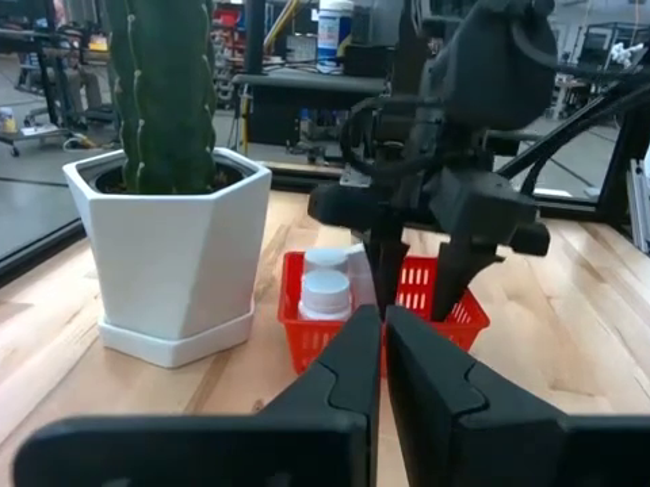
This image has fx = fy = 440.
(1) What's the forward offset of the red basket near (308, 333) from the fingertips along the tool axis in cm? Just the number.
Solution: 18.9
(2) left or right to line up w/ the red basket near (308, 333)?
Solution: left
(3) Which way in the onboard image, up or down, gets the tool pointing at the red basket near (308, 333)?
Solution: down
